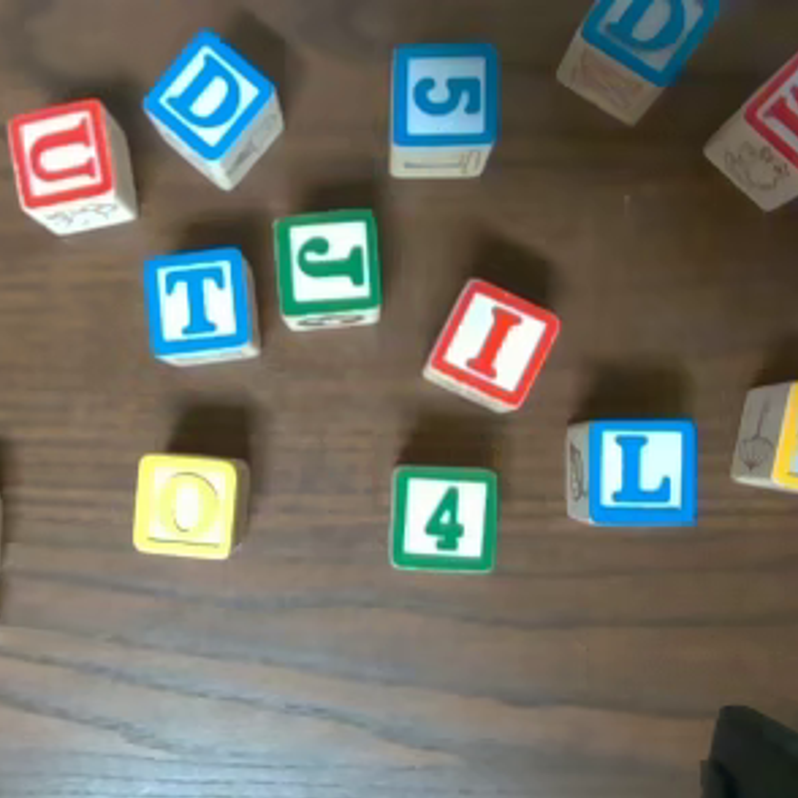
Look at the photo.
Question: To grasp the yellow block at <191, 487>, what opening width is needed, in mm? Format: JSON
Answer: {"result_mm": 32}

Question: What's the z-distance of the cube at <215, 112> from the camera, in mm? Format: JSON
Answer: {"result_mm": 265}

